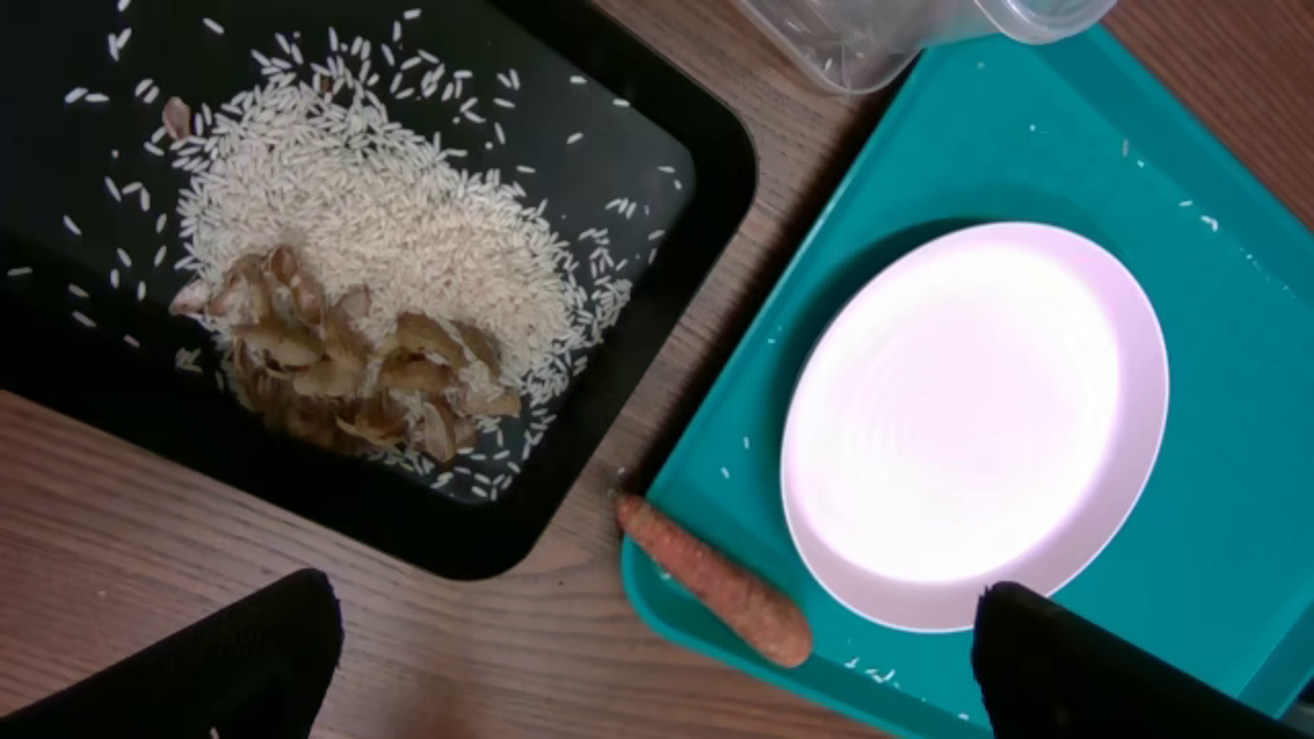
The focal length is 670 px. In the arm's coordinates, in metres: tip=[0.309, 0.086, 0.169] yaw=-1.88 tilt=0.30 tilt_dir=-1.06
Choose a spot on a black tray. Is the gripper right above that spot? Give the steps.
Black tray: at (70, 366)
Where the gripper would land: (562, 353)
Gap right in the picture ≈ -0.164 m
Gap up in the picture ≈ 0.002 m
Picture right, in the arm's axes = (cos(yaw), sin(yaw)) = (cos(-1.88), sin(-1.88)) = (-0.304, -0.953)
Picture up, in the arm's axes = (-sin(yaw), cos(yaw)) = (0.953, -0.304)
Move = gap right * picture right + gap up * picture up = -0.164 * (-0.304, -0.953) + 0.002 * (0.953, -0.304) = (0.052, 0.156) m
New position = tip + move = (0.309, 0.086) + (0.052, 0.156) = (0.361, 0.242) m
Length of the move = sqrt(0.052^2 + 0.156^2) = 0.164 m
Lined up (within 0.02 m)? 0.164 >= 0.02, so no
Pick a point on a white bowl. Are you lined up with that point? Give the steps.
White bowl: at (978, 409)
Where the gripper would land: (562, 353)
Gap right in the picture ≈ 0.184 m
Gap up in the picture ≈ -0.030 m
Picture right, in the arm's axes = (cos(yaw), sin(yaw)) = (cos(-1.88), sin(-1.88)) = (-0.304, -0.953)
Picture up, in the arm's axes = (-sin(yaw), cos(yaw)) = (0.953, -0.304)
Move = gap right * picture right + gap up * picture up = 0.184 * (-0.304, -0.953) + (-0.030) * (0.953, -0.304) = (-0.085, -0.166) m
New position = tip + move = (0.309, 0.086) + (-0.085, -0.166) = (0.224, -0.080) m
Length of the move = sqrt((-0.085)^2 + (-0.166)^2) = 0.186 m
Lined up (within 0.02 m)? 0.186 >= 0.02, so no
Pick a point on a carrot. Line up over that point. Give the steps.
Carrot: at (754, 608)
Where the gripper would land: (562, 353)
Gap right in the picture ≈ 0.074 m
Gap up in the picture ≈ -0.104 m
Picture right, in the arm's axes = (cos(yaw), sin(yaw)) = (cos(-1.88), sin(-1.88)) = (-0.304, -0.953)
Picture up, in the arm's axes = (-sin(yaw), cos(yaw)) = (0.953, -0.304)
Move = gap right * picture right + gap up * picture up = 0.074 * (-0.304, -0.953) + (-0.104) * (0.953, -0.304) = (-0.122, -0.039) m
New position = tip + move = (0.309, 0.086) + (-0.122, -0.039) = (0.187, 0.047) m
Length of the move = sqrt((-0.122)^2 + (-0.039)^2) = 0.128 m
Lined up before the move (within 0.02 m)? 0.128 >= 0.02, so no
